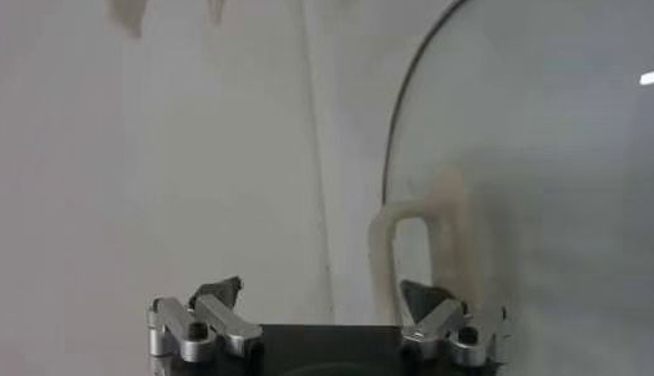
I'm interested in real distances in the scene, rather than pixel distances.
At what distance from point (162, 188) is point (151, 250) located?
0.080m

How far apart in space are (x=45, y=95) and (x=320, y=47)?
1.103 ft

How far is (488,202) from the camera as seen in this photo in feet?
0.729

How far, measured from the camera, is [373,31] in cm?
33.4

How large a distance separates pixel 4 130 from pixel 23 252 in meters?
0.148

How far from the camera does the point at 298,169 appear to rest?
0.546 metres

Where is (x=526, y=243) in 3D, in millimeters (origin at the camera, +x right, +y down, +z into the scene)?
(95, 26, 200)

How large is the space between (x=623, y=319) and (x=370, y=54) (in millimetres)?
258

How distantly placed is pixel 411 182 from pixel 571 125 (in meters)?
0.140

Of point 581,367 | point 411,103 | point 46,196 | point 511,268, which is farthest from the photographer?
point 46,196

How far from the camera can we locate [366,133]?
371 millimetres

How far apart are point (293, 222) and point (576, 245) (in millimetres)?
403

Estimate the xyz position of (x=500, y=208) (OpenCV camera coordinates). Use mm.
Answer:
(88, 10, 214)

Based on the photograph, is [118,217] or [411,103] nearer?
[411,103]

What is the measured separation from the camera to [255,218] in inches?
21.09

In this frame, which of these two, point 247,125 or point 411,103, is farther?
point 247,125

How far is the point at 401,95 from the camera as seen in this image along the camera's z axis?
0.300 metres

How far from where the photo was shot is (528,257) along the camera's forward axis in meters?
0.199

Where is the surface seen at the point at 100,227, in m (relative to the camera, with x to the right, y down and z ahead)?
(-0.281, 0.049, 0.492)

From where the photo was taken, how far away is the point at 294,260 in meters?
0.548

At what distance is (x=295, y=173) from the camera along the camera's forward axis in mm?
546

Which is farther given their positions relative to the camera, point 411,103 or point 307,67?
point 307,67

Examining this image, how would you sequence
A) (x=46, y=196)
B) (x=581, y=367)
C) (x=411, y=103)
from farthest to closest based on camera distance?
(x=46, y=196), (x=411, y=103), (x=581, y=367)
